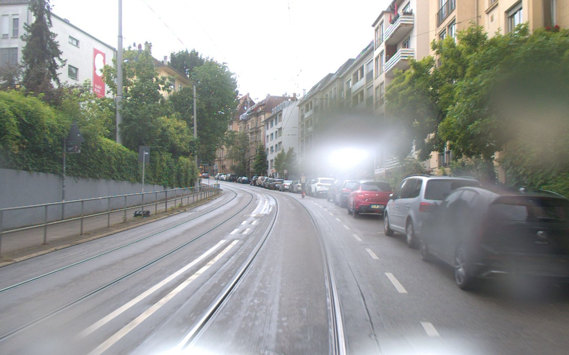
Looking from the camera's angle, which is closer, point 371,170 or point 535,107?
point 535,107

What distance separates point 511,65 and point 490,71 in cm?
141

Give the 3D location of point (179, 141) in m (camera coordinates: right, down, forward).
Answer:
(-7.63, -2.49, 38.94)

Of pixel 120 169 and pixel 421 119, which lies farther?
pixel 120 169

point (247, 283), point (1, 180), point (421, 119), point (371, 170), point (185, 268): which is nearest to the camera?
point (247, 283)

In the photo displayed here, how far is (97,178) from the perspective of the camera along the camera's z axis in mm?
21942

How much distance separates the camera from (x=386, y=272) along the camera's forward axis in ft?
29.1

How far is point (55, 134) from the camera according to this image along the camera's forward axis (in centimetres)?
1802

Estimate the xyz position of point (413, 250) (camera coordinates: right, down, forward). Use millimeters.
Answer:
(2819, 1519, 11607)

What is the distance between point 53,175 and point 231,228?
6.41 metres

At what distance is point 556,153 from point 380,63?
123ft

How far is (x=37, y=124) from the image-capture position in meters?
16.5

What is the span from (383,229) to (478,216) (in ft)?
30.1

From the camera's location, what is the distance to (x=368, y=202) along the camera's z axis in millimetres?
20711

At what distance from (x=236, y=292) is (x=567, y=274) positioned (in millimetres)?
4352

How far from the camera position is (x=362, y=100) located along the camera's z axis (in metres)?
66.6

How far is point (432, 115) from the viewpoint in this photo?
21618 millimetres

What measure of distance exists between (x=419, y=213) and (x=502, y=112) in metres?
7.24

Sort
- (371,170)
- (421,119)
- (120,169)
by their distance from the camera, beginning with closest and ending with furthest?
(421,119) → (120,169) → (371,170)

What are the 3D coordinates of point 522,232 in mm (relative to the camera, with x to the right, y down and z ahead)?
(2883, 639, 6401)

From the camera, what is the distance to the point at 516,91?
1498 centimetres

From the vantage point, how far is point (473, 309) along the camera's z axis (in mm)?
6412

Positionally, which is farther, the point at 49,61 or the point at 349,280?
the point at 49,61
